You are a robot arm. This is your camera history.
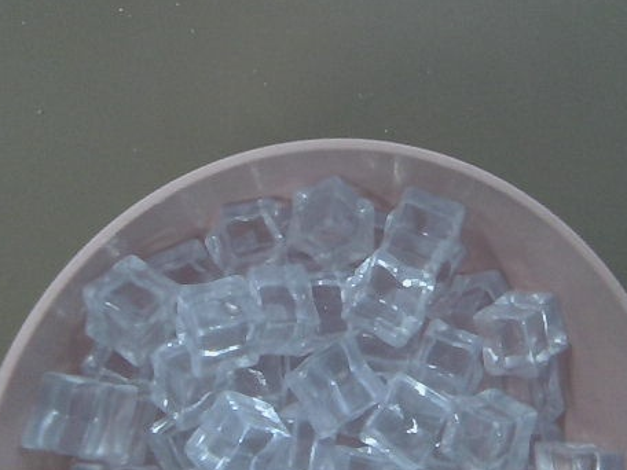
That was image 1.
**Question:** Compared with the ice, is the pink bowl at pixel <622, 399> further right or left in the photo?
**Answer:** Right

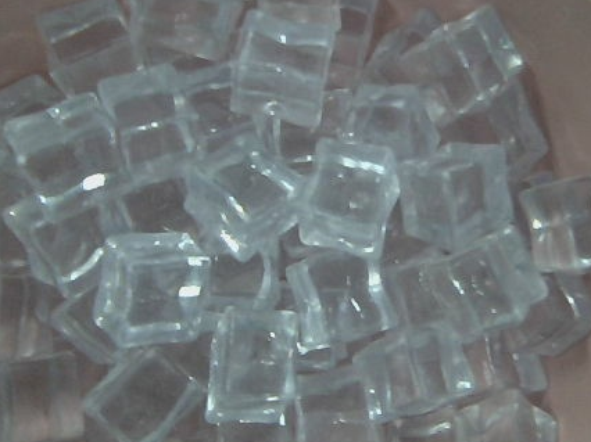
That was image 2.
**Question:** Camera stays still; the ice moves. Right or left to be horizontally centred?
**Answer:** Right

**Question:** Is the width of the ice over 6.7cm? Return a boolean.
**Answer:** False

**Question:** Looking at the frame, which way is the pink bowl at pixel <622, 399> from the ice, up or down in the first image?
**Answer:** Down

